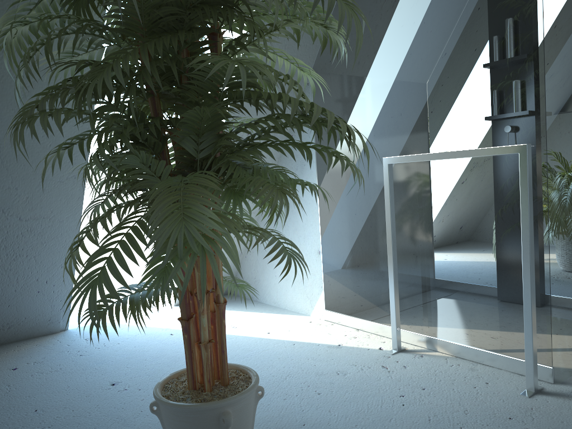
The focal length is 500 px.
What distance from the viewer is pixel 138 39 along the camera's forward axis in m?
1.12

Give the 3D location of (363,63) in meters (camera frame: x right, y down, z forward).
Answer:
(0.37, -0.72, 2.35)

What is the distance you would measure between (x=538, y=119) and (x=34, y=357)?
2466 millimetres

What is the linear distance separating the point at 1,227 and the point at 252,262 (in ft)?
4.97

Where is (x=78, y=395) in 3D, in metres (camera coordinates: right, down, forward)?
(-0.82, 0.71, 1.95)

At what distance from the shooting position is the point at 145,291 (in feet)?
4.11

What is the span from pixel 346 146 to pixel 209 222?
1.74 m

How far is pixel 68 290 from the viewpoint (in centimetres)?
270

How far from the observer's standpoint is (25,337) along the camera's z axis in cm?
274

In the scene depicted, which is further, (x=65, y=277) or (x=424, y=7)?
(x=65, y=277)

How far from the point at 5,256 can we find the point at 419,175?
6.43 feet

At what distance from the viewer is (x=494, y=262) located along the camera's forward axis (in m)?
1.92

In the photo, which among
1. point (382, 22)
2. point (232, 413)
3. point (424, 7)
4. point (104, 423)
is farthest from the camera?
point (382, 22)

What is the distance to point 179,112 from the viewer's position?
1205mm

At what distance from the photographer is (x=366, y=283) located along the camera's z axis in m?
2.48

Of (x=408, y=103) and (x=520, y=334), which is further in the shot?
(x=408, y=103)

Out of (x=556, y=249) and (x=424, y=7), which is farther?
(x=556, y=249)

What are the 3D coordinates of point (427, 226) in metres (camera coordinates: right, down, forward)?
(0.62, 0.05, 2.15)

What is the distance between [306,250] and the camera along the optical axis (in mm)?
2824

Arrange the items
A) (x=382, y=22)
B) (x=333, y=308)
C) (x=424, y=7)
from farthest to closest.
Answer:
1. (x=333, y=308)
2. (x=382, y=22)
3. (x=424, y=7)

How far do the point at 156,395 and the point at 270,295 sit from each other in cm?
189

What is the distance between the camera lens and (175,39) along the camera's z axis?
44.1 inches

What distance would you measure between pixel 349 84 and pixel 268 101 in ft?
4.37
